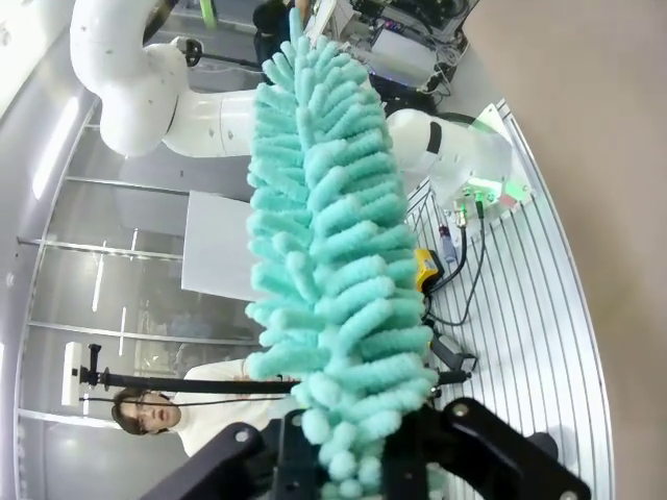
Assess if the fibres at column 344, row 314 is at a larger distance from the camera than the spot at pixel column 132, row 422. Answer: No
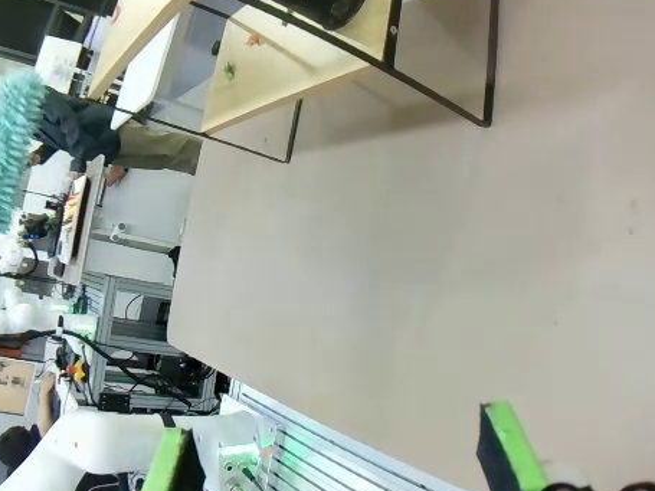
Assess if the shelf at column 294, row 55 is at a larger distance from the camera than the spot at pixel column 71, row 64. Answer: No
